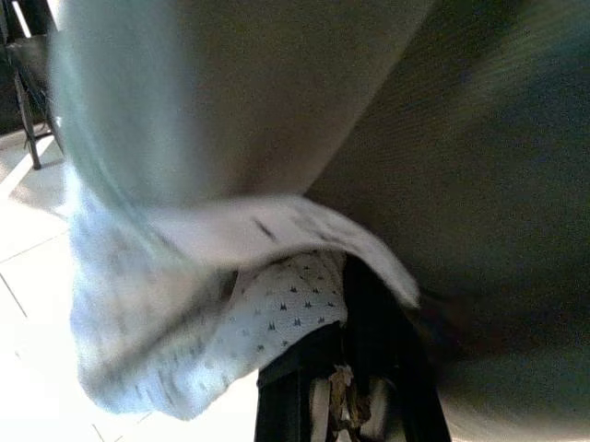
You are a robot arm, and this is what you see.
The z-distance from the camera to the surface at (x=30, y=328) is 831 mm.
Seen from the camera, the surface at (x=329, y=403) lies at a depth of 65 mm.
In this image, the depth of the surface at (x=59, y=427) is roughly 717 mm.
